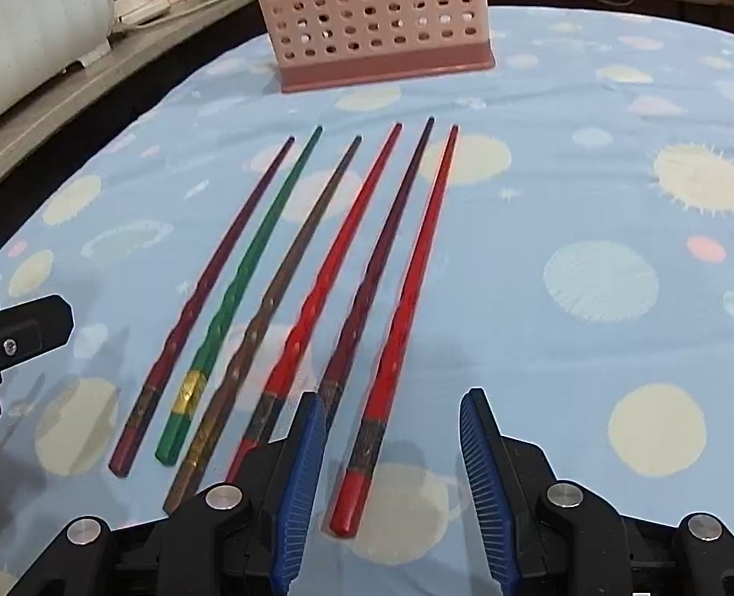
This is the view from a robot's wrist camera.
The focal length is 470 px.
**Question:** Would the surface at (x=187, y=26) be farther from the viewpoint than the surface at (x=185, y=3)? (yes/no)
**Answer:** No

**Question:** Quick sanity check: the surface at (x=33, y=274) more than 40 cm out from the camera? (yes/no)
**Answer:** No

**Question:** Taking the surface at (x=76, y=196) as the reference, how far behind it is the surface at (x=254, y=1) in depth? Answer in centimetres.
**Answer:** That's about 27.2 cm.

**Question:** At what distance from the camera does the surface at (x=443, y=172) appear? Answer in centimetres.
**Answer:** 24.7 cm, roughly.

